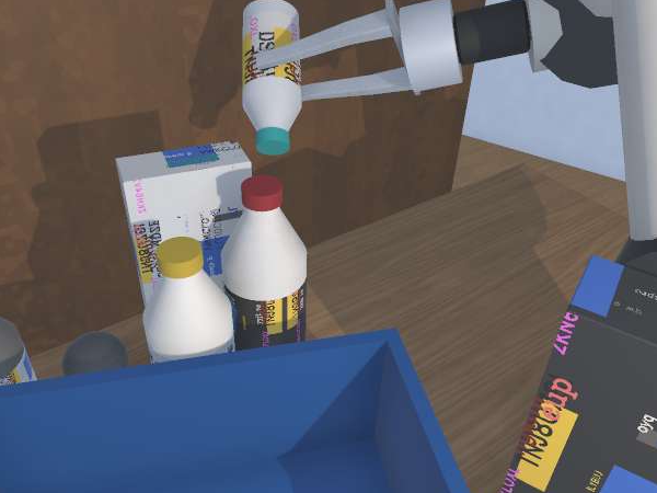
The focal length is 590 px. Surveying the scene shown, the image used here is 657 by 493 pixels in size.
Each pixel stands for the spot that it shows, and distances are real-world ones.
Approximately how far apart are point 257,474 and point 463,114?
718 mm

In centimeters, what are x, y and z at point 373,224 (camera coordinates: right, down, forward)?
(5.9, -2.9, 76.6)

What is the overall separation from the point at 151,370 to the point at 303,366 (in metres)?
0.103

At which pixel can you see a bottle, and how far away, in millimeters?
[272,84], 531 millimeters

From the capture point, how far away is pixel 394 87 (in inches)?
22.19

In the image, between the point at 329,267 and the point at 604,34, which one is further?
the point at 329,267

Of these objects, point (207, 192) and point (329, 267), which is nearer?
point (207, 192)

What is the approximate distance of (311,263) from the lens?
2.282ft

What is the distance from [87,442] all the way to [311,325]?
248 millimetres

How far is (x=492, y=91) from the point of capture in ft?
8.757

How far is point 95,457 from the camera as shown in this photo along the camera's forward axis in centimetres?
43.5

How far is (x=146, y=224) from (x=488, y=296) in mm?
380

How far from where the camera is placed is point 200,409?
1.413ft

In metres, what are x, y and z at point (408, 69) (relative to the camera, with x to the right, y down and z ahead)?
(0.068, -0.149, 0.498)

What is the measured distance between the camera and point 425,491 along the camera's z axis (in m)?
0.381

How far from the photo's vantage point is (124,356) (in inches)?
20.70

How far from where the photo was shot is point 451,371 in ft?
1.862

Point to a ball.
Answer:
[94,354]
